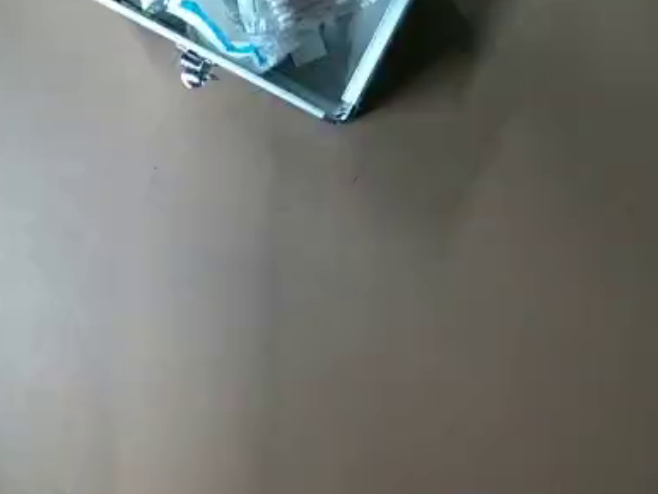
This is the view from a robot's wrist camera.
Q: How far does the camera sit from pixel 123,356?
A: around 66 cm
Q: Please report the distance between the lens and pixel 81,371.
A: around 67 cm
Q: So how far away from us is pixel 571,460 in this picture?
A: around 65 cm
Q: Tell me the distance from the camera to pixel 387,21.
A: around 48 cm
